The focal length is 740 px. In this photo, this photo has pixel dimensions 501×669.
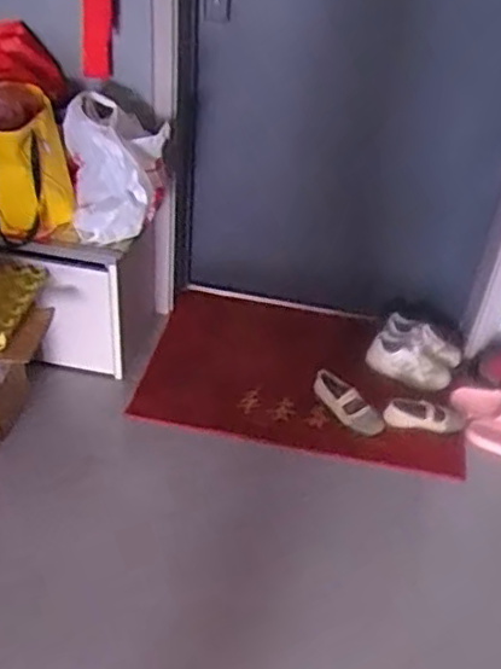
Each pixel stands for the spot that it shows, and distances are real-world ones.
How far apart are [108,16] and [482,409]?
1.643 meters

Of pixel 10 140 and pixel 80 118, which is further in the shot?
pixel 80 118

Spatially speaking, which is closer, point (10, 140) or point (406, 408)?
point (10, 140)

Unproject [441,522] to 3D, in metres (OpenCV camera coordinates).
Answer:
(0.480, 0.473, 1.834)

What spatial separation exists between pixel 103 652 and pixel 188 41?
197.8 centimetres

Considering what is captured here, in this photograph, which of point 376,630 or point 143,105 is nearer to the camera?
point 376,630

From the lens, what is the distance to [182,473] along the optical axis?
191.7 cm

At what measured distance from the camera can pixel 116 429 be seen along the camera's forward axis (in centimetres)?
194.6

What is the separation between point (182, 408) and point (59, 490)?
0.388m

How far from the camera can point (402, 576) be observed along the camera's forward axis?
1.793 m

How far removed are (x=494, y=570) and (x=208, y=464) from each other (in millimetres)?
770

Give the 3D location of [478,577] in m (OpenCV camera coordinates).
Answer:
(0.567, 0.604, 1.805)

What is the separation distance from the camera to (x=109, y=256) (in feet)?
5.909

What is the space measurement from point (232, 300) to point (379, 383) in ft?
1.872

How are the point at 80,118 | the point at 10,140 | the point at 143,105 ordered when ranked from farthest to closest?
1. the point at 143,105
2. the point at 80,118
3. the point at 10,140

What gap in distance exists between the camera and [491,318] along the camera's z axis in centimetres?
227.3

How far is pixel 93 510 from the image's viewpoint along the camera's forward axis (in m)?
1.877

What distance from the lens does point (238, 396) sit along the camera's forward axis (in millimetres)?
2068

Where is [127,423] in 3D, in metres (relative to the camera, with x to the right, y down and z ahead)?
(-0.329, 0.238, 1.959)

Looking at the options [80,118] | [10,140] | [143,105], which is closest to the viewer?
[10,140]

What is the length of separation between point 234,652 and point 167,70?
6.378ft

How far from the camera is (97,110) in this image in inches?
69.85

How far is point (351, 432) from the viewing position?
201.0cm
